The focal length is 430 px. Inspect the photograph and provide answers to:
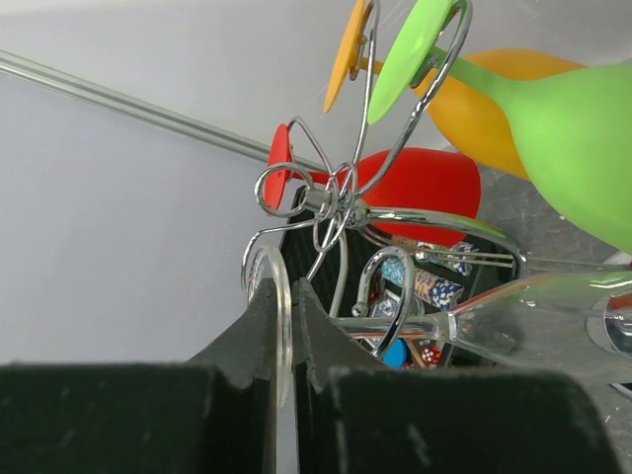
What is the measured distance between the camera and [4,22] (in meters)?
0.651

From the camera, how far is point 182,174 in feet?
2.815

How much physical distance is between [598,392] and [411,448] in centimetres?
47.3

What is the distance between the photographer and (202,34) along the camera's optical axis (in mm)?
595

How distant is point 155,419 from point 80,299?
0.848 metres

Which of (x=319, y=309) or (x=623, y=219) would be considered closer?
(x=319, y=309)

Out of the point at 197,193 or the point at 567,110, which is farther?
the point at 197,193

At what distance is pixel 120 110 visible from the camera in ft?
2.665

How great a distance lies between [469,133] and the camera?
10.82 inches

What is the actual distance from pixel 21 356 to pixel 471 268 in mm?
747

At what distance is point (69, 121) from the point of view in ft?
2.575

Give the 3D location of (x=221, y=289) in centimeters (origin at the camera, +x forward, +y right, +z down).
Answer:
(86.4, -19.4, 10.8)

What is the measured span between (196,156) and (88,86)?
0.237m

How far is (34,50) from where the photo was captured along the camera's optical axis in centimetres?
71.5

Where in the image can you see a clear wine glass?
(566,331)

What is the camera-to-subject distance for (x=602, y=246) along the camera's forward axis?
445mm

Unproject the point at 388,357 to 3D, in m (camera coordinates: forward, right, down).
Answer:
(0.618, 0.103, 0.174)

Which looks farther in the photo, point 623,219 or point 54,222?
point 54,222
